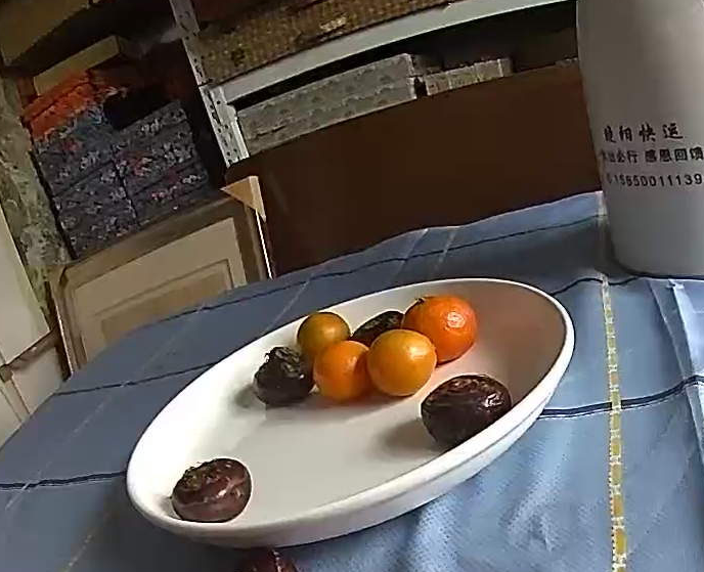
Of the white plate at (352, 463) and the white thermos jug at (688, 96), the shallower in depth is the white plate.
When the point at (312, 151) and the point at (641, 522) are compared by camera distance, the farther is the point at (312, 151).
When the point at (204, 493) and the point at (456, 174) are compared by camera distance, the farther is the point at (456, 174).
